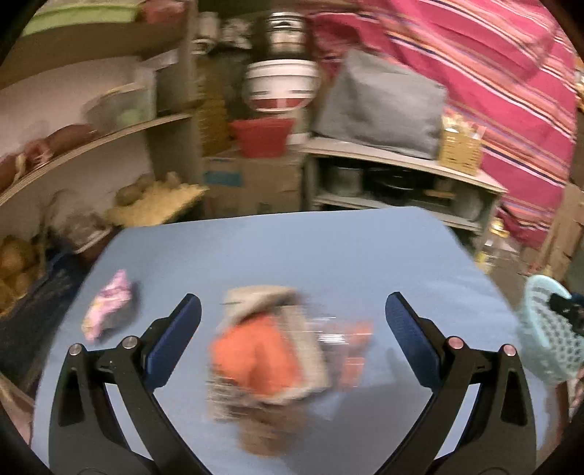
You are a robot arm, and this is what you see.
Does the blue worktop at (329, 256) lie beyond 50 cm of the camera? no
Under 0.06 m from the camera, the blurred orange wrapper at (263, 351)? no
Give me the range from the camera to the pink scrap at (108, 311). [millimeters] Its depth is about 195 mm.
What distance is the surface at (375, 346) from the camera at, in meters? The camera is 0.213 m from the surface at (375, 346).
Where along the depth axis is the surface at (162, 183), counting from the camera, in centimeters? Its depth is about 75.3 cm.
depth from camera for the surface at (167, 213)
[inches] 22.5 in, roughly.
